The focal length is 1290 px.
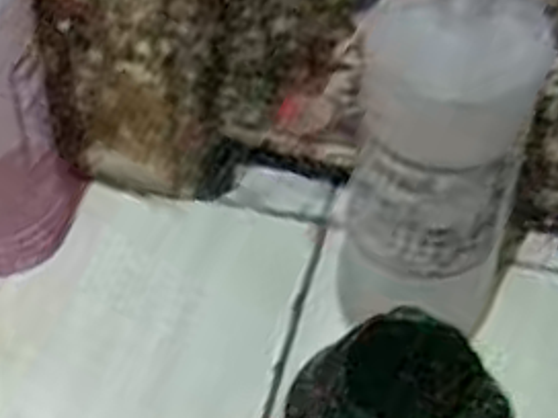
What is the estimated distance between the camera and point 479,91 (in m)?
0.578

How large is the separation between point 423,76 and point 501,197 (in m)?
0.093

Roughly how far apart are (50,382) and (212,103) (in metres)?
0.181

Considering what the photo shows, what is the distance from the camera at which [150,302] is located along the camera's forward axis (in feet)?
2.481

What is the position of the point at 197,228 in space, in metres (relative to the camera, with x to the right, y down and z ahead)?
(-0.049, 0.012, 0.781)

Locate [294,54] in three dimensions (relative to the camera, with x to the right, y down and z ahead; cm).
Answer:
(0.7, -8.2, 69.6)

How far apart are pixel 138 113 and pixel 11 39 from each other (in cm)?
11.8

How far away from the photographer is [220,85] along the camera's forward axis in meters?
0.713

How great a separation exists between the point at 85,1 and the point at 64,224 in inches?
5.48

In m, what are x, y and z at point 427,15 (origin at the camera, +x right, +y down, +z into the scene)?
(0.062, -0.082, 0.566)

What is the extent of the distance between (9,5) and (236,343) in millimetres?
242

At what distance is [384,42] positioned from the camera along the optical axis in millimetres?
577

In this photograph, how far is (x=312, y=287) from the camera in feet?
2.372

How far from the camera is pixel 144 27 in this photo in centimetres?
67.9

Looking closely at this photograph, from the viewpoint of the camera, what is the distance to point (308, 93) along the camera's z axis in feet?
2.352

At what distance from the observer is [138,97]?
28.47 inches

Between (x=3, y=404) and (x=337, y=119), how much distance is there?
0.244m

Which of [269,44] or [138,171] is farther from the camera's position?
[138,171]

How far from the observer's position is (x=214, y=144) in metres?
0.754
